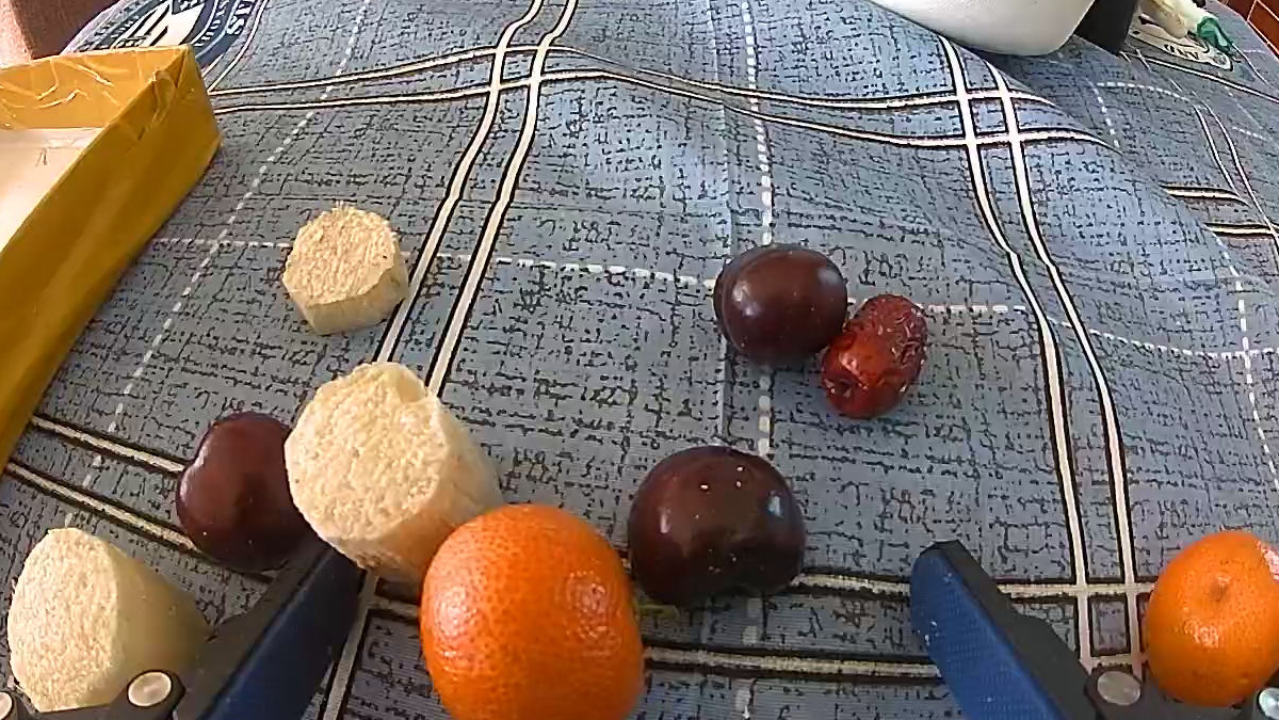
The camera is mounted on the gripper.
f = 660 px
If the image were flipped left-to-right, on which side of the dark plum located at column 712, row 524 would the pale sponge-like cylinder located at column 386, row 472 be, left or right? Return JSON.
Answer: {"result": "right"}
If an object sitting exactly at the photo's centre swapped places with the pale sponge-like cylinder located at column 386, row 472, which way would the pale sponge-like cylinder located at column 386, row 472 move, right or left? Return JSON.
Answer: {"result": "right"}
If the image is covered over from the bottom upward, is the dark plum hidden before the wrinkled red date? Return JSON.
Answer: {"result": "yes"}
Rejecting the object shown lower in the frame, which of the wrinkled red date or the dark plum would be chosen? Return JSON.
Answer: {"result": "the wrinkled red date"}
